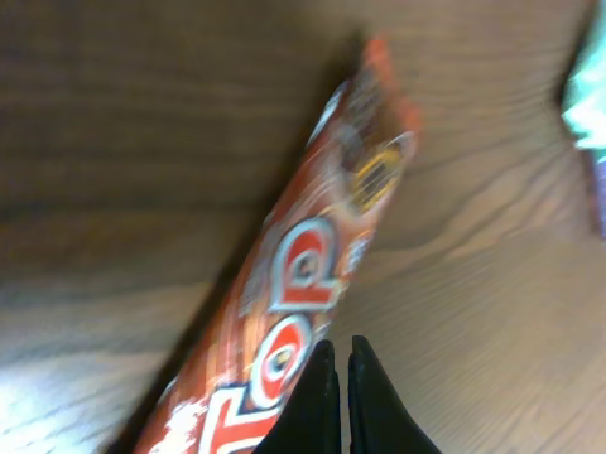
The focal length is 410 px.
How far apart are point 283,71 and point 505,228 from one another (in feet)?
0.68

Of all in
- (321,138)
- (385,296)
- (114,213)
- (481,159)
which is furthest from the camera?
(481,159)

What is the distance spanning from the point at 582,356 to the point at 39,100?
0.51 m

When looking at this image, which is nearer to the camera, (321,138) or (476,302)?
(321,138)

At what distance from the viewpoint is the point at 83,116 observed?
0.12 m

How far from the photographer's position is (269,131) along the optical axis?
0.519ft

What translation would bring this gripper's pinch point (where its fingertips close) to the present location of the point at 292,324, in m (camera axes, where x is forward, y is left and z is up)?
(0.052, 0.011, 0.000)

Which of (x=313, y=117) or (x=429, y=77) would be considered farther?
(x=429, y=77)

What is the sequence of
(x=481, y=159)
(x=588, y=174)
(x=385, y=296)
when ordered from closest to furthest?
(x=385, y=296), (x=481, y=159), (x=588, y=174)

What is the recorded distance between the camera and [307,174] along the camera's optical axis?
15.1 centimetres

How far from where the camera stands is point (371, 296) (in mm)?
203

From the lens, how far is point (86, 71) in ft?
0.39

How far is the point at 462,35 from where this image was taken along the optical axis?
0.23 meters

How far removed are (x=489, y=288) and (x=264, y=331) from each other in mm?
196

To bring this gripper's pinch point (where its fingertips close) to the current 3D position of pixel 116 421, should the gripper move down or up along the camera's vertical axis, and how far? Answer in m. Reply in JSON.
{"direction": "down", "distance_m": 0.027}

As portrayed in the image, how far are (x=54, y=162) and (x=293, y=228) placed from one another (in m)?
0.07

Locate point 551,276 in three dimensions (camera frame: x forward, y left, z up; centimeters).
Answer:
(34.4, -21.9, -4.4)

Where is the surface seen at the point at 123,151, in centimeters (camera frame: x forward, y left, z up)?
(12.8, 5.4, 2.3)

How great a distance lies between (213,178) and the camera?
0.15 metres

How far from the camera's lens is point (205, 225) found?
146mm

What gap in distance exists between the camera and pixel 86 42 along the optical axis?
120mm

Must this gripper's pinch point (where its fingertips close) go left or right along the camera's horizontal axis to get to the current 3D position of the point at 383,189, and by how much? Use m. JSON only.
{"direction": "right", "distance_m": 0.025}

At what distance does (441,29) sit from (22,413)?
0.798 ft

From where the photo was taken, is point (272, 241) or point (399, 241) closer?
point (272, 241)

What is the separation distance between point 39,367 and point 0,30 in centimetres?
9.0

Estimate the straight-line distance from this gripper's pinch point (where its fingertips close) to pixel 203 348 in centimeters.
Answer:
6.2

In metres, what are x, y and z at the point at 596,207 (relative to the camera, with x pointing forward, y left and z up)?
(0.406, -0.310, 0.021)
